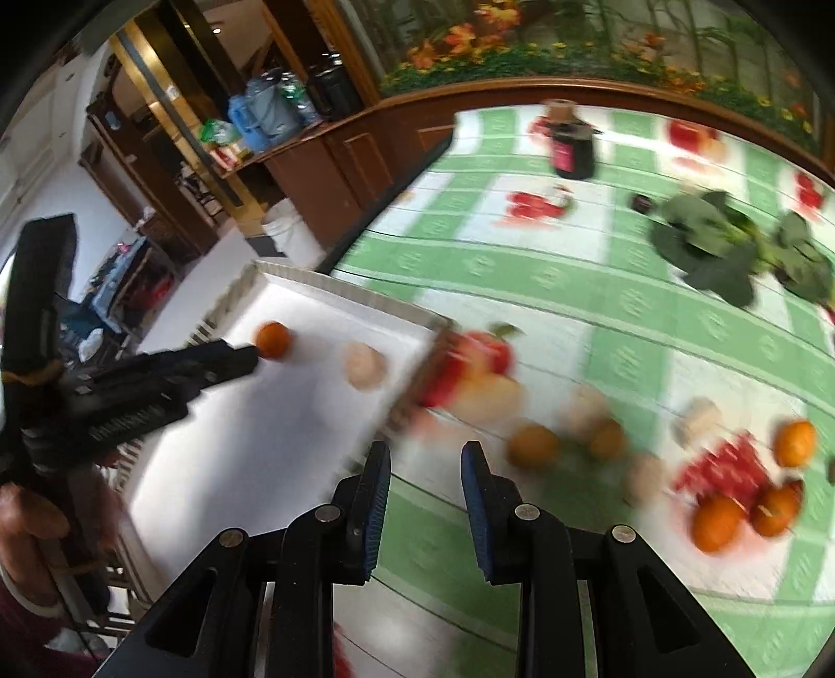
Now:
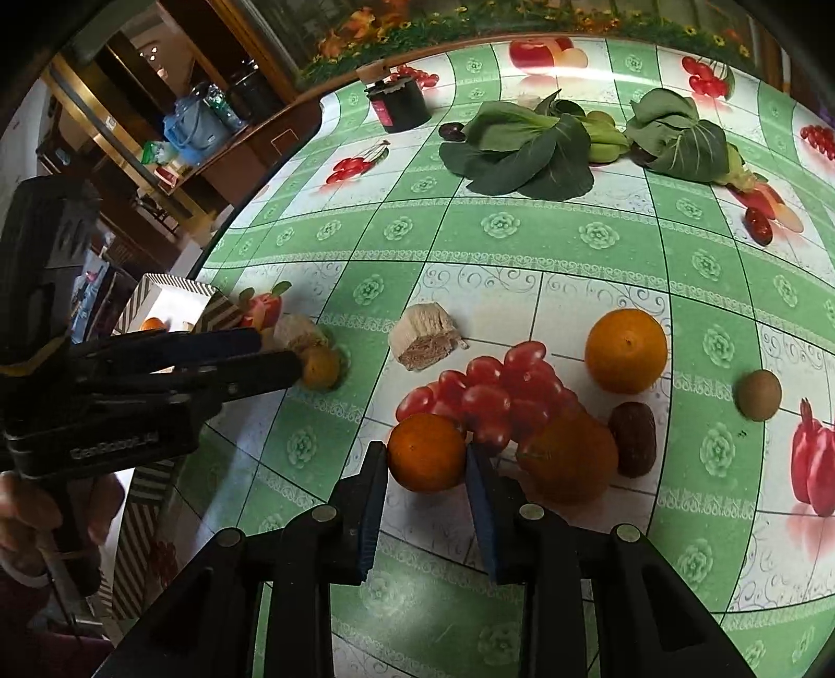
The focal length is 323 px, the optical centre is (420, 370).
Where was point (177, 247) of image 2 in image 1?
[215, 233]
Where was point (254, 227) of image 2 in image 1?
[417, 240]
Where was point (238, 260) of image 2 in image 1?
[408, 275]
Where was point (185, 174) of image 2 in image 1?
[245, 160]
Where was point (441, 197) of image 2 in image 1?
[661, 280]
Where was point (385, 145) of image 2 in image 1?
[564, 191]
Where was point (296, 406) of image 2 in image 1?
[570, 477]
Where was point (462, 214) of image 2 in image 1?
[687, 305]
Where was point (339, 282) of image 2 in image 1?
[588, 346]
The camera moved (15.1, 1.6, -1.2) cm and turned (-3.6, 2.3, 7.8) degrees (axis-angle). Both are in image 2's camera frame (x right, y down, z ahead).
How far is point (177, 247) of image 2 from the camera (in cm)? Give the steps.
In image 1: (215, 233)
Lens distortion: too large to triangulate
Depth ≈ 268.3 cm
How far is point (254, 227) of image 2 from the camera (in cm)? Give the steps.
In image 1: (417, 240)
Lens distortion: too large to triangulate
Depth ≈ 30.2 cm
